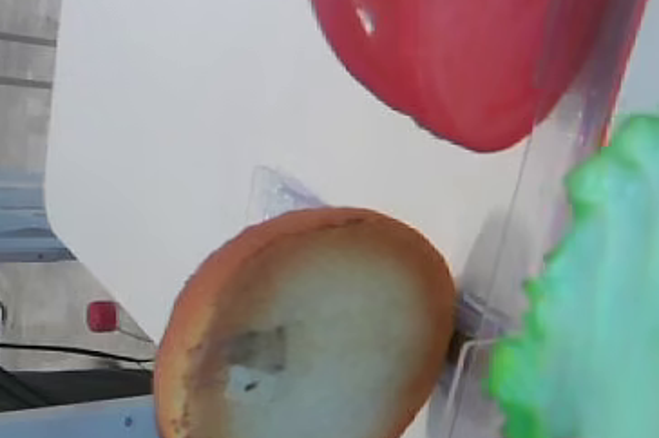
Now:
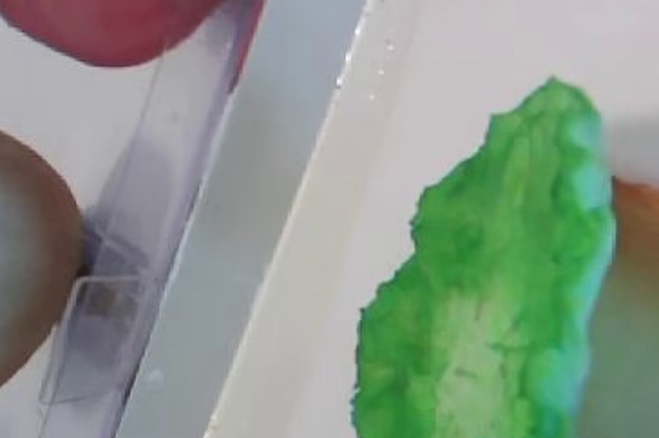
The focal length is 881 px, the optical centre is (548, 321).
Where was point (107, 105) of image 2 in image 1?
[468, 187]
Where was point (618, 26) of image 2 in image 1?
out of view
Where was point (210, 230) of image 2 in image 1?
hidden
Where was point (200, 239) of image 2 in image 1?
hidden
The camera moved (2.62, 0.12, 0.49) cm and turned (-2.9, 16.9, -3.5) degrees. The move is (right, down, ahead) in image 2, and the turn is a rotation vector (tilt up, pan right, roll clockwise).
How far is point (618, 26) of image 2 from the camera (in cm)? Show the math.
Match in image 1: out of view, so can't triangulate
Depth by eye ≈ 20.2 cm
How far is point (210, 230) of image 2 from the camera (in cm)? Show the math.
Match in image 1: hidden, so can't triangulate
Depth by eye ≈ 24.0 cm
